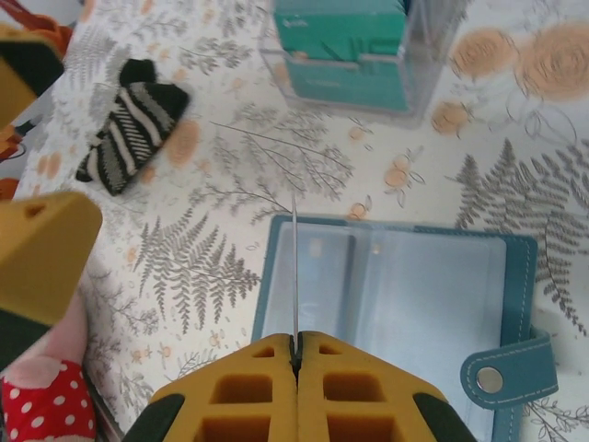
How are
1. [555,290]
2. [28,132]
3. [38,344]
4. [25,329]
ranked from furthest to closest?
[28,132]
[38,344]
[555,290]
[25,329]

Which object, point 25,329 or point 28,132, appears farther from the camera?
point 28,132

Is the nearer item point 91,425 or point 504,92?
point 504,92

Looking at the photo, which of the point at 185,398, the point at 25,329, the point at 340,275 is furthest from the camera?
the point at 340,275

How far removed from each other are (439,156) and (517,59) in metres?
0.06

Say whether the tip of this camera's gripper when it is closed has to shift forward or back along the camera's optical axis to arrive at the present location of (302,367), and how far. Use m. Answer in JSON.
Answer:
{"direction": "back", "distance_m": 0.021}

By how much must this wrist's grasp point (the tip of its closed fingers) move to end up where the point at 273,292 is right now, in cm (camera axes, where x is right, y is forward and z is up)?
(-1.5, 15.0, -1.4)

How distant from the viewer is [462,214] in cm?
19.2

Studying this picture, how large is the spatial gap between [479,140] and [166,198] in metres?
0.27

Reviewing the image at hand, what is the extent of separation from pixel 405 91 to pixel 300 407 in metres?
0.18

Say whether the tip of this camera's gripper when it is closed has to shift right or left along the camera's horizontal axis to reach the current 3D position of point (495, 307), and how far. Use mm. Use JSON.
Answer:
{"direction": "right", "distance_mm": 95}

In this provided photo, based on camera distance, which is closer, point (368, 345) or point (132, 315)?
point (368, 345)

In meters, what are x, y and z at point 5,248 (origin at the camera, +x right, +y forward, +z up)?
(-0.076, 0.095, -0.007)

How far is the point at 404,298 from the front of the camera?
19.9 cm

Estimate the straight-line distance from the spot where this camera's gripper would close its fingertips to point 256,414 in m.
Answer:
0.04

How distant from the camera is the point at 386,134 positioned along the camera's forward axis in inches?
8.87

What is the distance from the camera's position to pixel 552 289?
0.17 meters

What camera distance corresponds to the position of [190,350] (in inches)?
11.41

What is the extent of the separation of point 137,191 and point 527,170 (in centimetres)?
33.9

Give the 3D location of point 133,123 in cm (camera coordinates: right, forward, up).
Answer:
(-16.8, 37.6, 10.0)

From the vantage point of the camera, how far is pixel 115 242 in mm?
379

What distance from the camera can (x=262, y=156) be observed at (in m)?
0.28

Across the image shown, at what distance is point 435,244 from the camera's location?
19.5 cm

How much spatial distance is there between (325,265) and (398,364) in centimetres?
6.9

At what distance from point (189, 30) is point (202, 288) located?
26.5cm

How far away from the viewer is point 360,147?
23.5cm

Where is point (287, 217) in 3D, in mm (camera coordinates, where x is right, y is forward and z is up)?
(-5, 251, 2)
